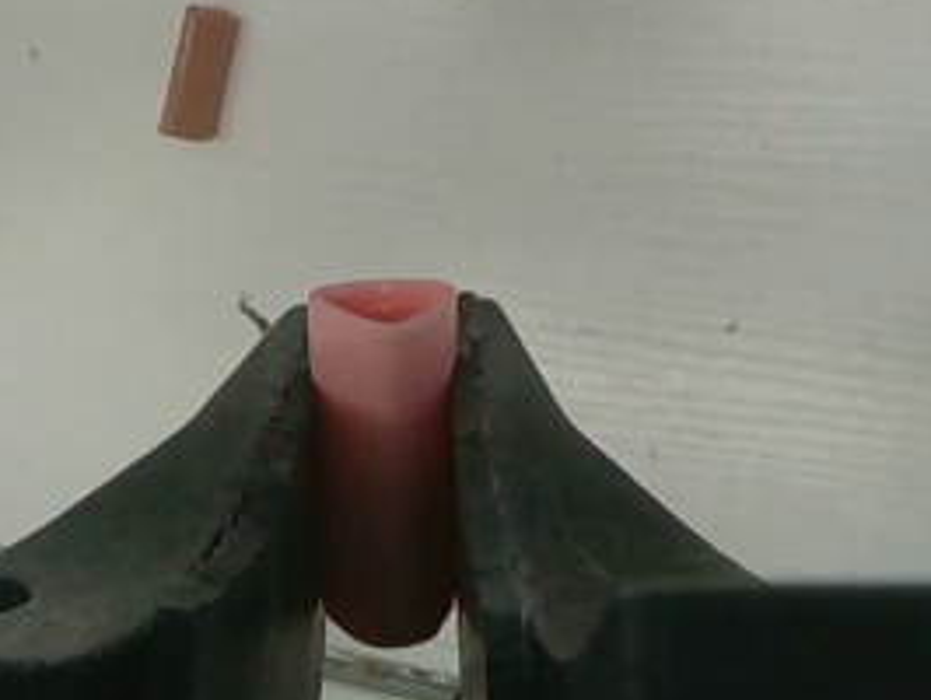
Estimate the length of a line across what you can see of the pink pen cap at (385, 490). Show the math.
Physical size ~ 3.3 cm
Endpoints: (385, 281), (385, 645)
Size in pixels = 645 - 281 = 364 px
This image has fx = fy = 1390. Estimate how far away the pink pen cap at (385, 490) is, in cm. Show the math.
Depth = focal length * physical size / size in pixels = 1390 * 3.3 / 364 = 12.6 cm
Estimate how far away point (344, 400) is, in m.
0.120
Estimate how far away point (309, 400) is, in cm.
11.5
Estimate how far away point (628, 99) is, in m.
0.277
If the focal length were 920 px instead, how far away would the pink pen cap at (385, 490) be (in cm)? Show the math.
Depth = focal length * physical size / size in pixels = 920 * 3.3 / 364 = 8.3 cm
